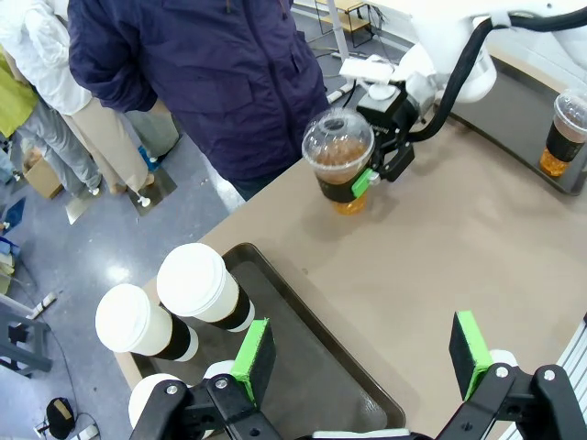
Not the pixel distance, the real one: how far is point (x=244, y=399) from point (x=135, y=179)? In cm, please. Approximately 204.1 centimetres
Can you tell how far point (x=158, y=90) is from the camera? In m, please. Approximately 0.585 metres
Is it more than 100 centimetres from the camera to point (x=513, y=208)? No
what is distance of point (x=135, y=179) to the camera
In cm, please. Approximately 186.1 centimetres
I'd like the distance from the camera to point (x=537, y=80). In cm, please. Approximately 60.6 centimetres
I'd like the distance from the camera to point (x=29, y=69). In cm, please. Approximately 106.4 centimetres
